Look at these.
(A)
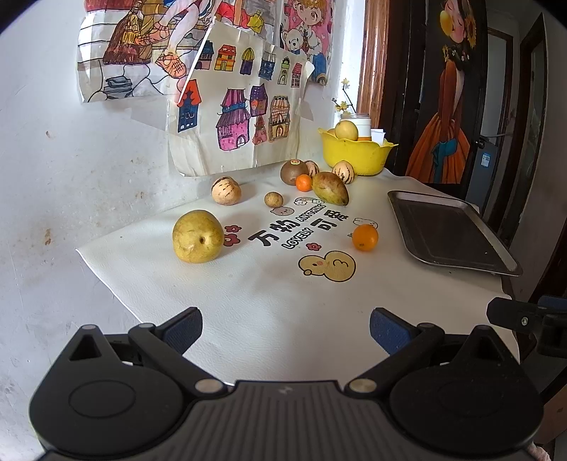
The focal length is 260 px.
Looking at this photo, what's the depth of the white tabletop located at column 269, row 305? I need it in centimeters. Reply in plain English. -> The estimated depth of the white tabletop located at column 269, row 305 from the camera is 22.6 centimetres.
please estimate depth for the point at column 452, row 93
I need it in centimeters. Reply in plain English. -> Along the camera's viewing axis, the point at column 452, row 93 is 90.2 centimetres out.
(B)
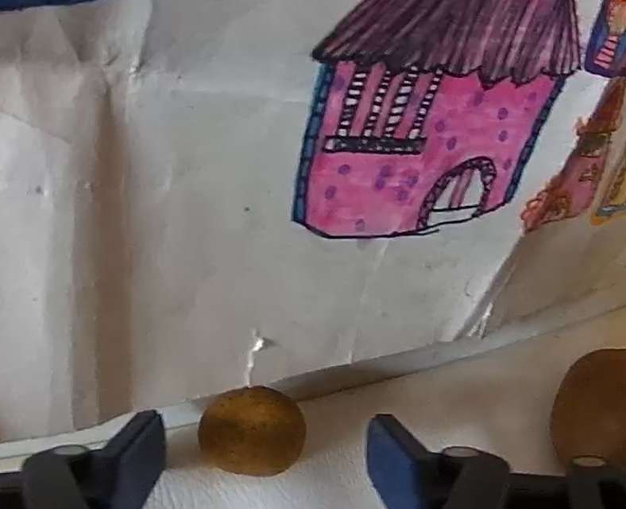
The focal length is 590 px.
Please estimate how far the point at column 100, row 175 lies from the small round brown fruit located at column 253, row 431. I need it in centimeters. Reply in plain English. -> The vector from the point at column 100, row 175 to the small round brown fruit located at column 253, row 431 has a length of 8.7 centimetres.
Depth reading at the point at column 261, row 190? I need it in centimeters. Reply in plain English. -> Seen from the camera, the point at column 261, row 190 lies at a depth of 12.2 centimetres.
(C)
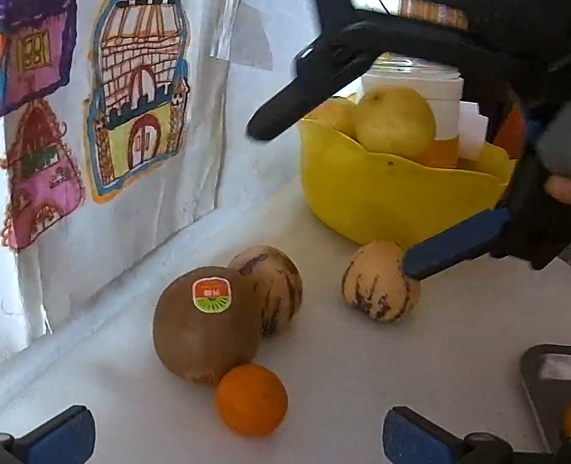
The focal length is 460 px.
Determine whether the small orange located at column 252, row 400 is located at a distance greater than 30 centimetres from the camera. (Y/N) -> N.
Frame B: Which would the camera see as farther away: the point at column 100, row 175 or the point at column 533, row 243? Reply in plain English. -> Between the point at column 100, row 175 and the point at column 533, row 243, the object deeper in the scene is the point at column 533, row 243.
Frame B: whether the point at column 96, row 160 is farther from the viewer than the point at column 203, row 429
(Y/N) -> N.
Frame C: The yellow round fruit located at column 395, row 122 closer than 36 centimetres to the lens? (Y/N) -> Y.
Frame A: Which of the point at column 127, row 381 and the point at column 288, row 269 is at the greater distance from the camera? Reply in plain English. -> Between the point at column 127, row 381 and the point at column 288, row 269, the one lying at greater depth is the point at column 288, row 269.
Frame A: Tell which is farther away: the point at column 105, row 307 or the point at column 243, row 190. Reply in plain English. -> When the point at column 105, row 307 and the point at column 243, row 190 are compared by camera distance, the farther is the point at column 243, row 190.
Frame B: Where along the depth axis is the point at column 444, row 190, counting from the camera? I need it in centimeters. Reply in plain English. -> In camera coordinates, the point at column 444, row 190 has a depth of 15.2 centimetres.
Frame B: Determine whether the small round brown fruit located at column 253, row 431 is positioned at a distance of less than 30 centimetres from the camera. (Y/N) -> Y.
